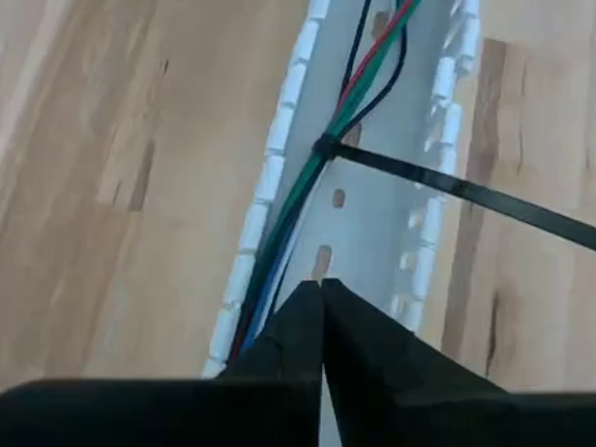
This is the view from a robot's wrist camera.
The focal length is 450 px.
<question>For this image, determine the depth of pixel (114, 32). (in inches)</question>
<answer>6.8 inches</answer>
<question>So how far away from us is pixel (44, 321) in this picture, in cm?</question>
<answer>15.2 centimetres</answer>
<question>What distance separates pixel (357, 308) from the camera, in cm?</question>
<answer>8.8 centimetres</answer>
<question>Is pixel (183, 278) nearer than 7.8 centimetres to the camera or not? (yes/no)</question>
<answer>no</answer>
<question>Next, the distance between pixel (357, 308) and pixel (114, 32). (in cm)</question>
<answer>15.3 centimetres</answer>
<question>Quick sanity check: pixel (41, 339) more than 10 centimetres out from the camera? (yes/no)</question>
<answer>yes</answer>
